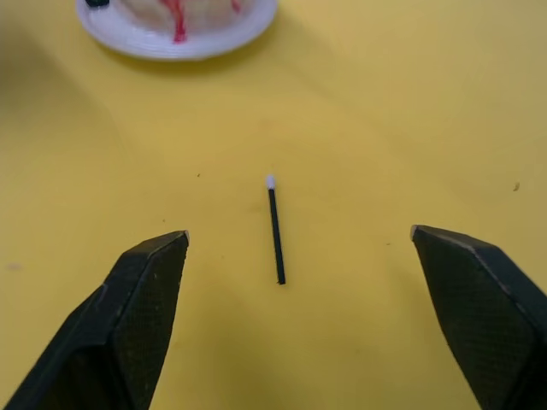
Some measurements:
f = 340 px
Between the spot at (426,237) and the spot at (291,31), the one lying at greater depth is the spot at (291,31).
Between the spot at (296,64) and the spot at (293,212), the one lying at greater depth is the spot at (296,64).
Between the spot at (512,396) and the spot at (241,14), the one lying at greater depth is the spot at (241,14).
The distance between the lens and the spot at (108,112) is 0.173 m.
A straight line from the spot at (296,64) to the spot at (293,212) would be 0.104 m long.
